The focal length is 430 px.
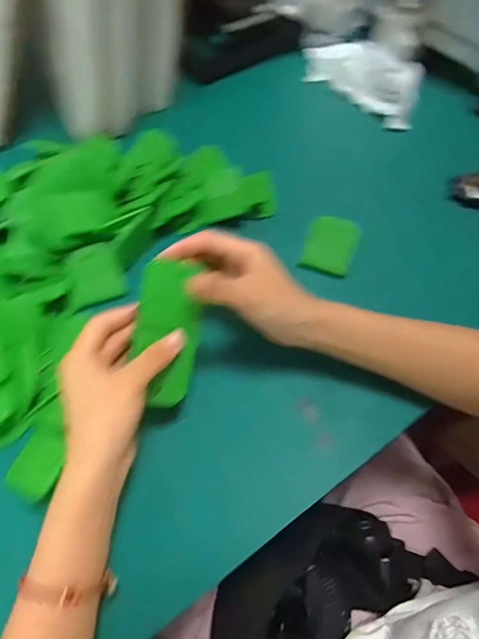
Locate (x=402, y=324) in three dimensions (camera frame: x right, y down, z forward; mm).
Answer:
(132, 4, 346)

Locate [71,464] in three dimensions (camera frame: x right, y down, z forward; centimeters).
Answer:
(-10.7, 9.2, 27.3)

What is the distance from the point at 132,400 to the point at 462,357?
0.255 meters

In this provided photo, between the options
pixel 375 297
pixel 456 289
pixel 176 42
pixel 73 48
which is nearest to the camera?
pixel 73 48

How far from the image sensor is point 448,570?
44.5 centimetres

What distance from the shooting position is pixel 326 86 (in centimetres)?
61.3

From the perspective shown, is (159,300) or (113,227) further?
(113,227)

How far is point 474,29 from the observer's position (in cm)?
63.4

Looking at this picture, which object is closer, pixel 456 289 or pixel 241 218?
pixel 241 218

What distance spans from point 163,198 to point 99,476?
285mm

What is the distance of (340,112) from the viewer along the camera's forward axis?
61.0 cm

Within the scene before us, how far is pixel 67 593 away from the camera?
25.1cm

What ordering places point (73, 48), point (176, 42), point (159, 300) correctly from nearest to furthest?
point (159, 300) < point (73, 48) < point (176, 42)

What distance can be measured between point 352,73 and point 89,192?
1.305 ft

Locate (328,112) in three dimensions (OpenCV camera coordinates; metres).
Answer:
(0.131, -0.304, 0.632)

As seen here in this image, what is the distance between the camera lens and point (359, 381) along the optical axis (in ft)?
1.229

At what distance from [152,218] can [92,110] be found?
0.587 feet

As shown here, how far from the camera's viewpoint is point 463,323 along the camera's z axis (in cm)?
65.4

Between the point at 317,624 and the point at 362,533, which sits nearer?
the point at 317,624

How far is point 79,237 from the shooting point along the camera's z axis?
41.1 cm

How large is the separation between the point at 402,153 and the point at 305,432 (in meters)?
0.385

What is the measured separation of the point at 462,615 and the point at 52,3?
65.3cm

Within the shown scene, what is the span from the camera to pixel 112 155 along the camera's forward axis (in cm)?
47.0
